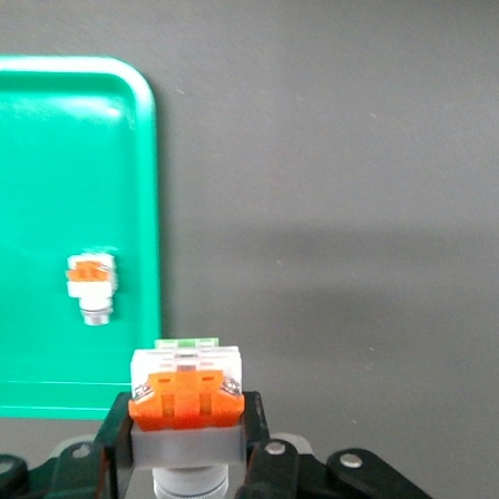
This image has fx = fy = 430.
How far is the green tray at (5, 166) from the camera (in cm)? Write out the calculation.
True size ≈ 33.2 cm
Edge pixels: (8, 57), (8, 416)
Size in the image = 416 − 57 = 359 px
Depth = focal length × true size / size in the image = 430 × 33.2 / 359 = 39.8 cm
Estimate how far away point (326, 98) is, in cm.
36.6
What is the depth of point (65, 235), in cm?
40.5
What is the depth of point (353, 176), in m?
0.385
